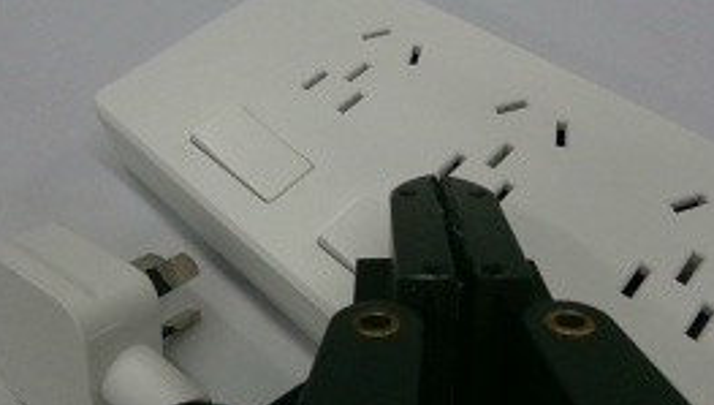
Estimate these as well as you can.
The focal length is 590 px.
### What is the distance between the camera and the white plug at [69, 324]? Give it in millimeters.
About 102 mm

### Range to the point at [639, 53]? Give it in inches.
About 7.1 in

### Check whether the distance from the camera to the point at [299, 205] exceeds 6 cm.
Yep

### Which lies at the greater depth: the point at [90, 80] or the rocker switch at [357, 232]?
The point at [90, 80]

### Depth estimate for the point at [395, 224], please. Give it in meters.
About 0.089 m

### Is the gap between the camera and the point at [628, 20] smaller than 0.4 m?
Yep

